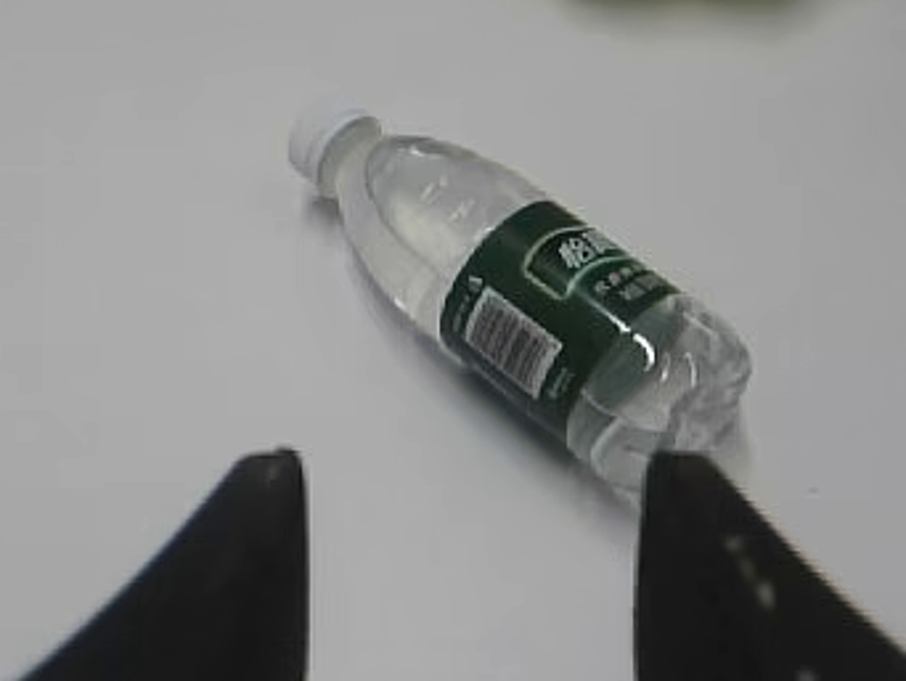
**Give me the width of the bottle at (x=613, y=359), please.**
55 millimetres

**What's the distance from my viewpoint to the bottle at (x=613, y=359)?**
367 millimetres

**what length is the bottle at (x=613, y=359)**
180 millimetres

